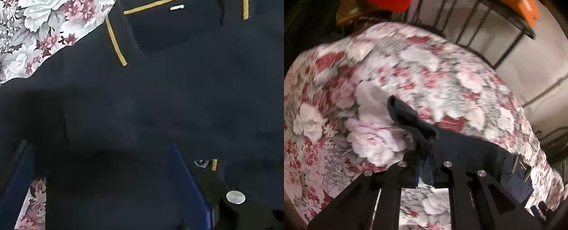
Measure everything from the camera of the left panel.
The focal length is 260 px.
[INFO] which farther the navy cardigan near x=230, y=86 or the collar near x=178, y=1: the collar
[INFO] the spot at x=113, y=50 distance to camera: 27.5cm
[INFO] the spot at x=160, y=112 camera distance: 24.5cm
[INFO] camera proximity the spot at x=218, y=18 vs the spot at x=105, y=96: the spot at x=218, y=18
